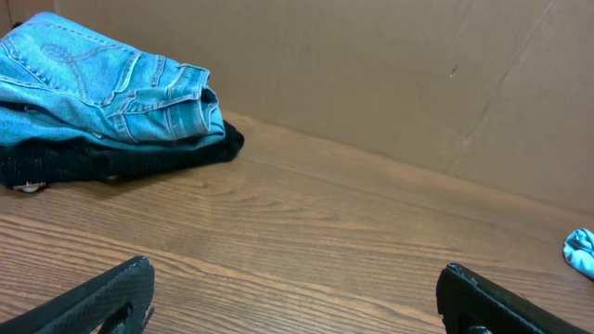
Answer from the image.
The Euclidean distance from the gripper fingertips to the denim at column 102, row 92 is 0.402 metres.
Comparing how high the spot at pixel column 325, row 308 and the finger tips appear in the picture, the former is lower.
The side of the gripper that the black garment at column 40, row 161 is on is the left.
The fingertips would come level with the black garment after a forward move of 0.194 metres.
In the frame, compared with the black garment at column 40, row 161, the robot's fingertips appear lower.
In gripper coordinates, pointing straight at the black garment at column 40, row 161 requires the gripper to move down.
